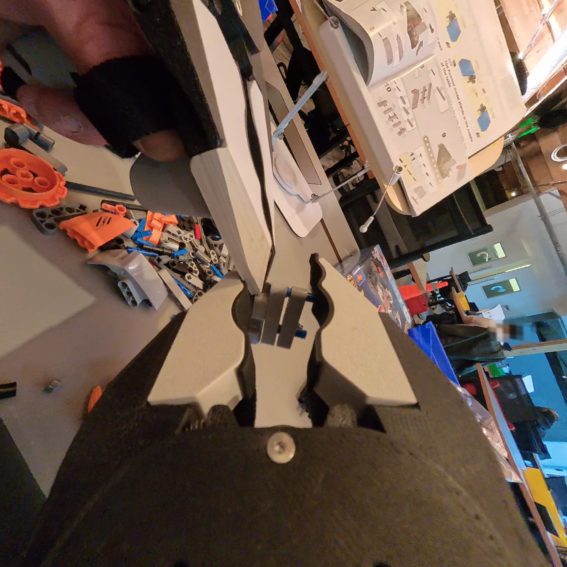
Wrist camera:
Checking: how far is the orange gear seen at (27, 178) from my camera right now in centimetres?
It's about 14.9 centimeters away.
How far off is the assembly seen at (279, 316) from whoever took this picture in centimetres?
The depth is 12.3 centimeters.
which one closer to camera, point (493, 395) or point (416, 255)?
That would be point (416, 255).
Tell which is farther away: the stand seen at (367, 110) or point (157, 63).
The stand seen at (367, 110).
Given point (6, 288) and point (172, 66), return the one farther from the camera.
Point (6, 288), I'd say.
